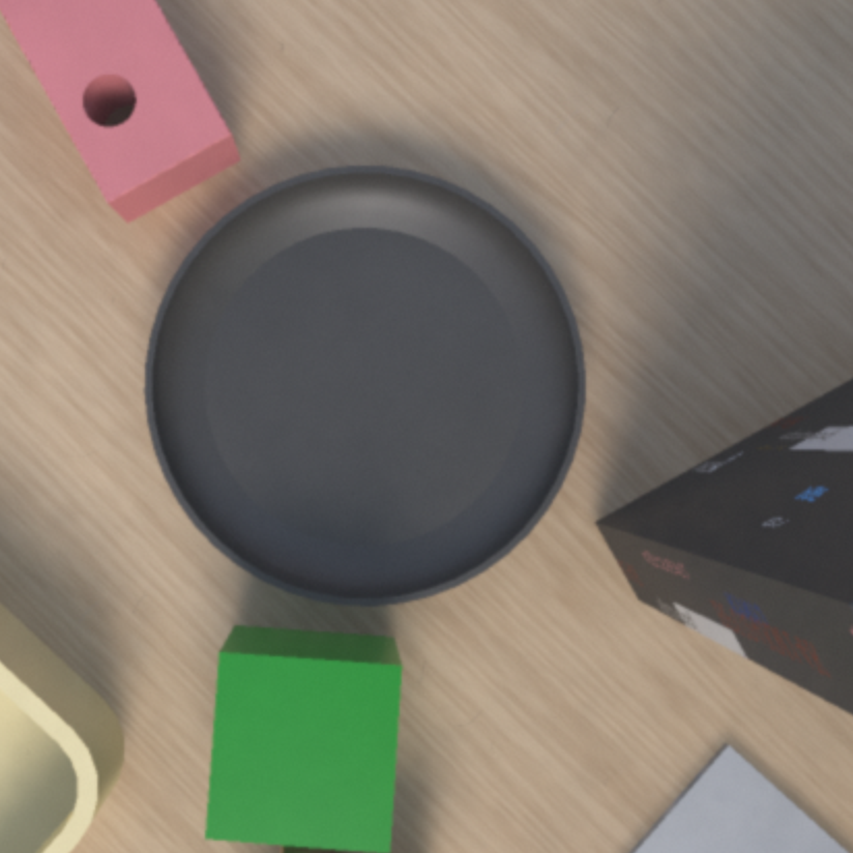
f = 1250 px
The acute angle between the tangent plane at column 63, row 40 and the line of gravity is 90 degrees.
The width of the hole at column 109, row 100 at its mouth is 1.7 cm.
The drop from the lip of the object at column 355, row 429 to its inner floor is 1.5 cm.
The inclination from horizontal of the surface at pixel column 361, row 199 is 31 degrees.
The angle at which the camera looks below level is 86 degrees.
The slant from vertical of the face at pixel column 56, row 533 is 90 degrees.
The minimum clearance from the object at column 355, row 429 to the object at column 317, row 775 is 1.1 cm.
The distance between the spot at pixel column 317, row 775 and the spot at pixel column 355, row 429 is 11.1 cm.
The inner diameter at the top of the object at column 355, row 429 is 13.6 cm.
